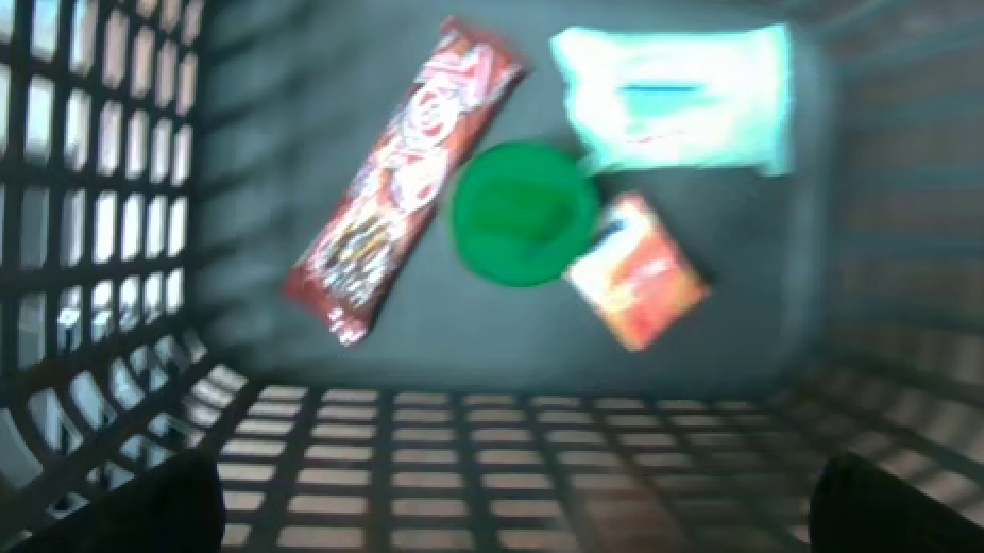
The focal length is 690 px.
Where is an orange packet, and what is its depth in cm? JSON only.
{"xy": [632, 277], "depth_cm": 37.4}
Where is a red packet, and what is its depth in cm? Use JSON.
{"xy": [341, 277], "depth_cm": 36.3}
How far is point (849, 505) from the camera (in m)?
0.086
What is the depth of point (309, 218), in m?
0.372
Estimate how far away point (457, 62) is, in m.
0.365
